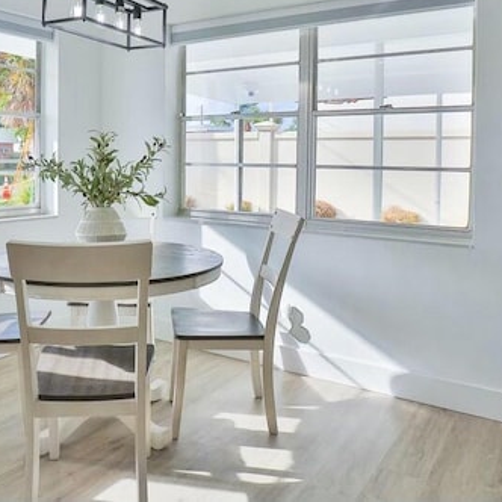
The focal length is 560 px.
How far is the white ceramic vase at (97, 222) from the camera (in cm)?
258.6
